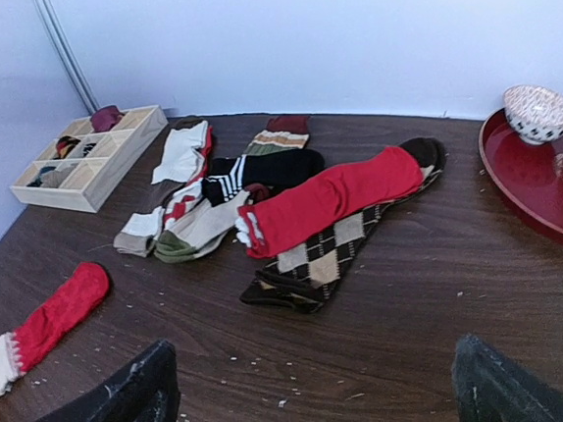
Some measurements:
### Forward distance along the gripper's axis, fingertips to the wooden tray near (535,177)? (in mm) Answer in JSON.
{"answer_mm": 292}

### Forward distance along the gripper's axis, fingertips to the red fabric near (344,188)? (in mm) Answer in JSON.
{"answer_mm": 291}

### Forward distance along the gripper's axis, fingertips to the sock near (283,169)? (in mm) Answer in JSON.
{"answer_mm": 365}

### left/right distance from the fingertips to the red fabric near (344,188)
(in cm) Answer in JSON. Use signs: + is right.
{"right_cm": 3.7}

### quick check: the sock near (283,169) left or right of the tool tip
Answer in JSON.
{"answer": "left"}

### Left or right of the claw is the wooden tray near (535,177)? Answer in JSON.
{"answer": "right"}

